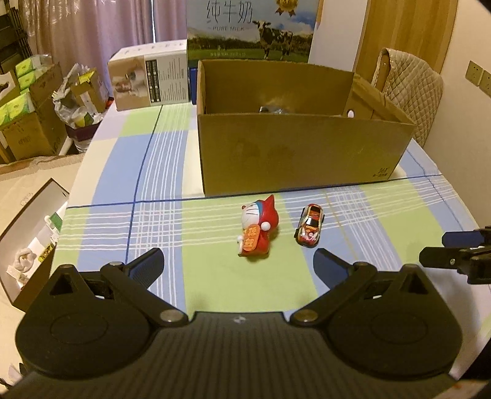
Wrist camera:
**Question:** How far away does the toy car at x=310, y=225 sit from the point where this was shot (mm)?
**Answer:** Approx. 280 mm.

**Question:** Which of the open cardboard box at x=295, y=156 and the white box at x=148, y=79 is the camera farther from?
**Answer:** The white box.

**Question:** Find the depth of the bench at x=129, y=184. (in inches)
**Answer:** Approx. 13.1 in.

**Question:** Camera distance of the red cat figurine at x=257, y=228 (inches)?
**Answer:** Approx. 9.7 in.

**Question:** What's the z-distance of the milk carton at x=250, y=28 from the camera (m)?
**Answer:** Approx. 0.381 m.

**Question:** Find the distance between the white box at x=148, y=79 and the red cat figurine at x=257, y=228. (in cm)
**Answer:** Approx. 41.4 cm.

